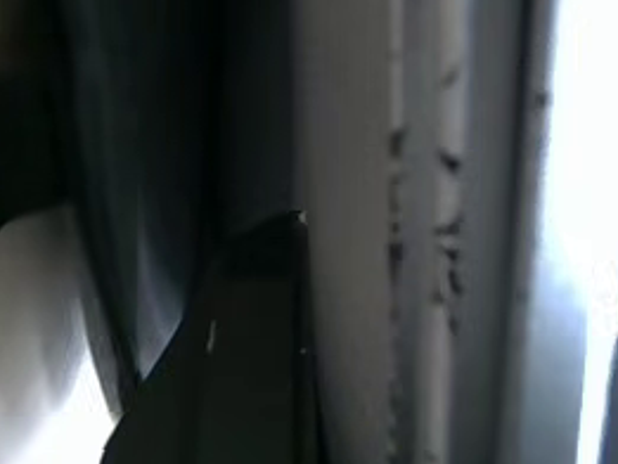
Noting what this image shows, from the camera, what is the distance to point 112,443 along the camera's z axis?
6.5cm

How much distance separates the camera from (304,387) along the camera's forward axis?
0.218 ft

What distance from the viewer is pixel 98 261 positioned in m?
0.098

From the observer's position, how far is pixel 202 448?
0.063 meters
